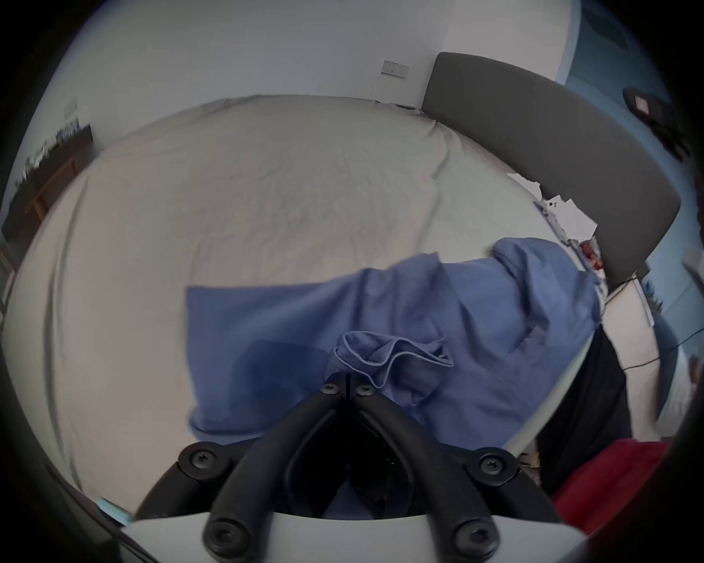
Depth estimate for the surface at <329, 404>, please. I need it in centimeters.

About 7.6cm from the camera.

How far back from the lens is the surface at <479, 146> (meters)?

Looks like 0.729m.

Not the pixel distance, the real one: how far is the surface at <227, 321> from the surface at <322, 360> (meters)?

Looks like 0.069m.

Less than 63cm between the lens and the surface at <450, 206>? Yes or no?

yes

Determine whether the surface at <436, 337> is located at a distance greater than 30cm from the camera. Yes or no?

no

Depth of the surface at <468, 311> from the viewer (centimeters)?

I'd estimate 15.9cm.

